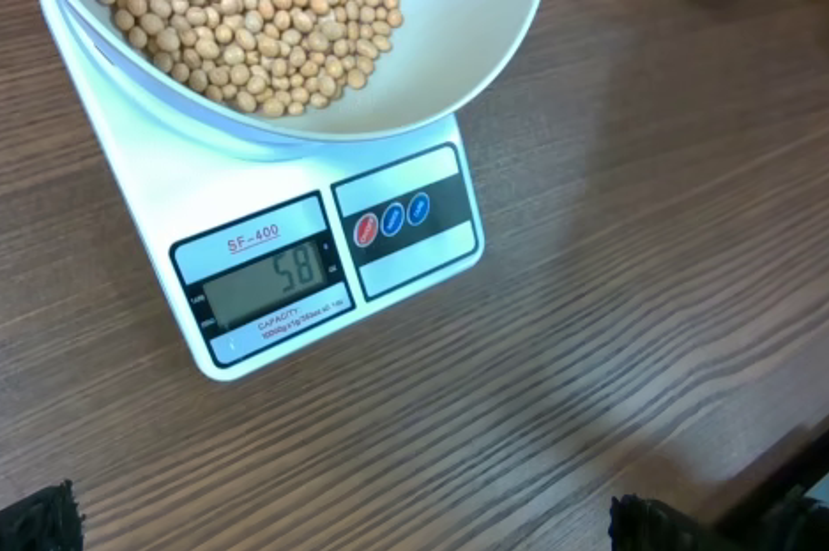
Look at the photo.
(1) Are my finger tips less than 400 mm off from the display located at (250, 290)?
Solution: yep
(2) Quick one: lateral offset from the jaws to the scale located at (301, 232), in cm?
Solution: left: 2.4 cm
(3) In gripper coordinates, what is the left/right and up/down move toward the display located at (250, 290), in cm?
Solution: left: 4.5 cm, then down: 2.1 cm
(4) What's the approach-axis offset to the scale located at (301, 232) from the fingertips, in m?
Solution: 0.164 m
